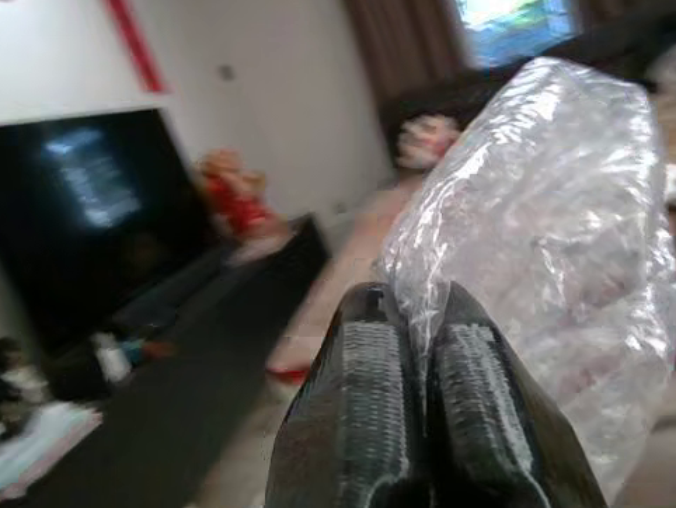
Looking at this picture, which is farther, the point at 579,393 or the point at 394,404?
the point at 579,393

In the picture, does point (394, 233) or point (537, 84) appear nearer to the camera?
point (394, 233)

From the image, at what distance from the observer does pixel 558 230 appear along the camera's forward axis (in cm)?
11.6

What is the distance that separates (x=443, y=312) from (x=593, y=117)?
0.082 m

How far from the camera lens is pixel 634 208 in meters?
0.122

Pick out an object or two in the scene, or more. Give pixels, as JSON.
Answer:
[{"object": "clear plastic bag", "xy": [544, 244]}]

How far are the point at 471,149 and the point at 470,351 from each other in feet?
0.202

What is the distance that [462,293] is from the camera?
0.083 meters

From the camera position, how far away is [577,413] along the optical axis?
0.106 m

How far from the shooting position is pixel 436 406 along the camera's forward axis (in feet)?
0.217

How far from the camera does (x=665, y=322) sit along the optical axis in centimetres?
11.5

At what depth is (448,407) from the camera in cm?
6.3

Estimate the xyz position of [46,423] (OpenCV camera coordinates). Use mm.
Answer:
(-504, 293, 1002)

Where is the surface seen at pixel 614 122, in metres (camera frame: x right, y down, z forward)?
(0.066, -0.031, 0.134)

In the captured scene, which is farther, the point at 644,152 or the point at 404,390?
the point at 644,152

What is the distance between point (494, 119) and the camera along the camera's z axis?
12.6 centimetres
